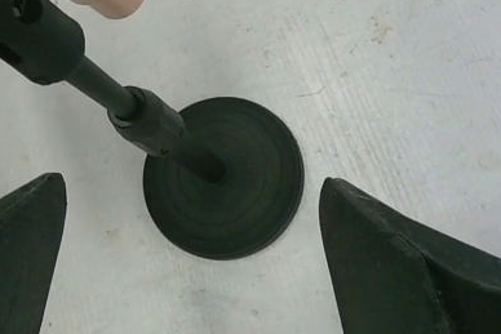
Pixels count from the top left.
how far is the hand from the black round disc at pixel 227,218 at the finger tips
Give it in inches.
The fingertips are 7.3 inches from the black round disc at pixel 227,218.
